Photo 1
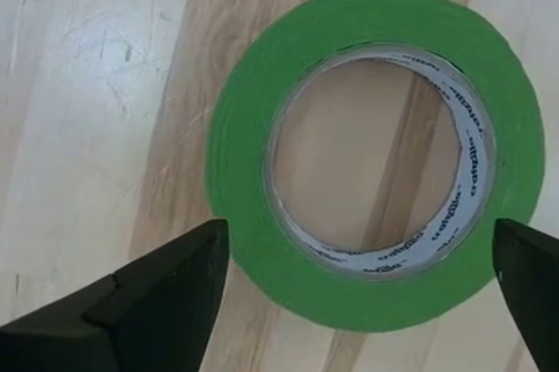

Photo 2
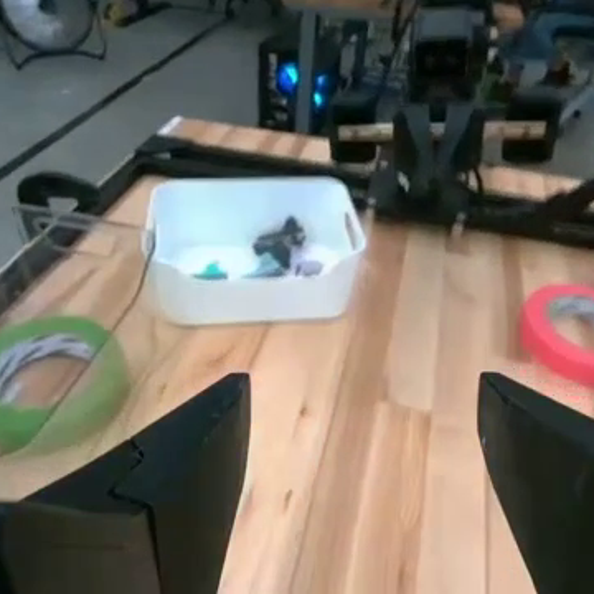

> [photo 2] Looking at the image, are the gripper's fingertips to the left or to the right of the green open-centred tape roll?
right
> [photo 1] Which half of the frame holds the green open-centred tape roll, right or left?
right
